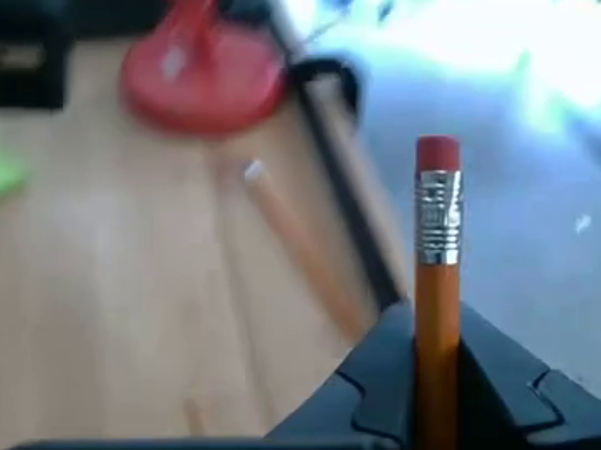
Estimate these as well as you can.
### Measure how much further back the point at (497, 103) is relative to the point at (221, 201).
~149.0 centimetres

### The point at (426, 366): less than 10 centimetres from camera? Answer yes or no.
yes

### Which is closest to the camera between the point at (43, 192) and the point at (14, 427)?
the point at (14, 427)

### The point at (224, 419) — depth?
~34.6 centimetres

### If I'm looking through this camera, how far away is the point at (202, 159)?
~49.0 centimetres

